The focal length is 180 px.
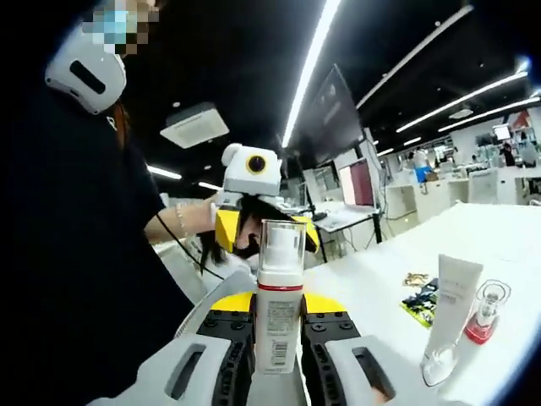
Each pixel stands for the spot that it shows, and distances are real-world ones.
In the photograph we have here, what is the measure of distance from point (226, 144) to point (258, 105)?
1.40 metres

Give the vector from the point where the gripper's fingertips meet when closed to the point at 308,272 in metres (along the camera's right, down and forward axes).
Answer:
(0.092, 0.178, 0.517)

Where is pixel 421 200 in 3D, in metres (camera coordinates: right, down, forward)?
(2.278, -0.169, 2.264)

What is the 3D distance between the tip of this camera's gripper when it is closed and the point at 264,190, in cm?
14.3

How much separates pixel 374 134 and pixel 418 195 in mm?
3183

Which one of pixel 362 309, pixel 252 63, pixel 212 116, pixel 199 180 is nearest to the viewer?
pixel 362 309

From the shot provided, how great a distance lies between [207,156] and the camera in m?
3.99

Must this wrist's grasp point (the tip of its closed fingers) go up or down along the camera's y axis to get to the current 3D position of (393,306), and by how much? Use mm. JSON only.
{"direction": "down", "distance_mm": 156}

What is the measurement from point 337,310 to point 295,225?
5.3cm

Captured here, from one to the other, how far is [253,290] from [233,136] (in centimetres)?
369.6

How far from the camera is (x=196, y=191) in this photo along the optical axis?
5035mm

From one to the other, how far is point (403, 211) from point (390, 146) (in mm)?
2567

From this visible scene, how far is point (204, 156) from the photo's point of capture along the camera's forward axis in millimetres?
3932

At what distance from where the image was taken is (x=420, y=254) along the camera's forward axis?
1.494 ft

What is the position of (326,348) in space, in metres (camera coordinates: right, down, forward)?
(0.017, 0.053, 0.053)

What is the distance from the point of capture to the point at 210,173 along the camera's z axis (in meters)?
4.86

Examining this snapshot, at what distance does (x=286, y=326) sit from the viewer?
0.303ft

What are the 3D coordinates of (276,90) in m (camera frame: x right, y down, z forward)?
(-0.078, -1.888, 2.347)

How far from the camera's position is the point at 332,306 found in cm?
8.6

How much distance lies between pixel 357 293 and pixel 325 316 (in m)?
0.41

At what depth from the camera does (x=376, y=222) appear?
2.865 feet

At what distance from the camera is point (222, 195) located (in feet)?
0.70

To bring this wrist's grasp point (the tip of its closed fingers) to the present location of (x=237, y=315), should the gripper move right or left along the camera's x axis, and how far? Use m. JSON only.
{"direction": "left", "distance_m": 0.033}

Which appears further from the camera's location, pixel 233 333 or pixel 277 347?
pixel 277 347

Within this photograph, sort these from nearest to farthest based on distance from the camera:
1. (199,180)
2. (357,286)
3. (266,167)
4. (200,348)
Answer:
(200,348)
(266,167)
(357,286)
(199,180)

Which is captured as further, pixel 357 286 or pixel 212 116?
pixel 212 116

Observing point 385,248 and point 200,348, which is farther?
point 385,248
